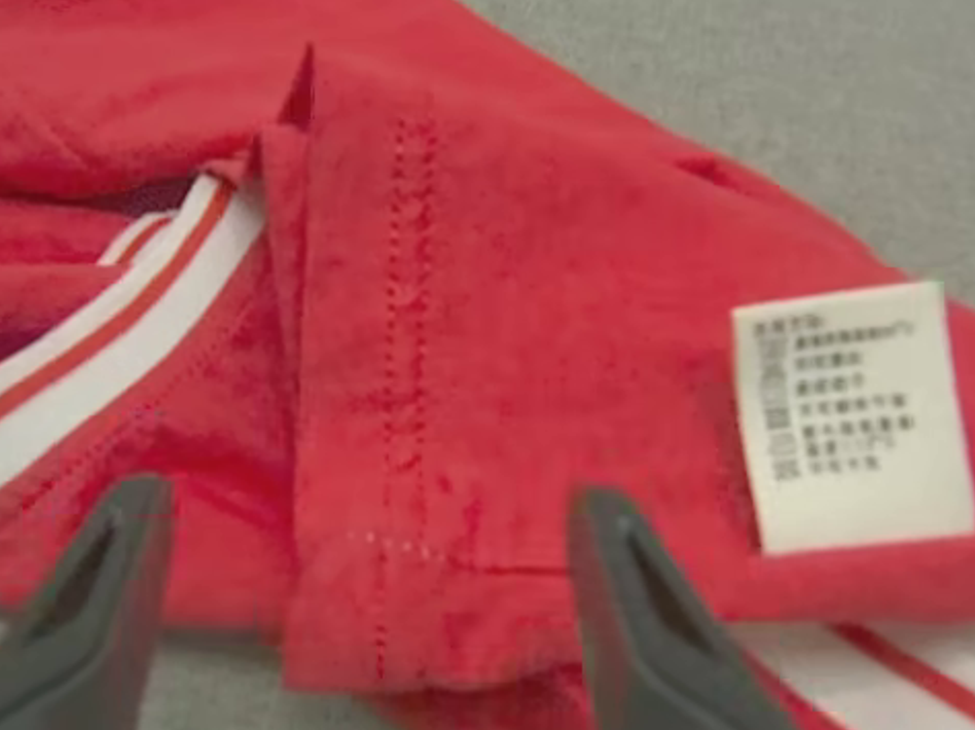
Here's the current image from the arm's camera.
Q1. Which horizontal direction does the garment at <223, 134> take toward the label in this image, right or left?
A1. right

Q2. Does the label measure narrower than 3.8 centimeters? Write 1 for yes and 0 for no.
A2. 1

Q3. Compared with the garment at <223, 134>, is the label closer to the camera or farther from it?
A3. closer

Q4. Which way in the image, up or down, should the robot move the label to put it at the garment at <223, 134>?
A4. up

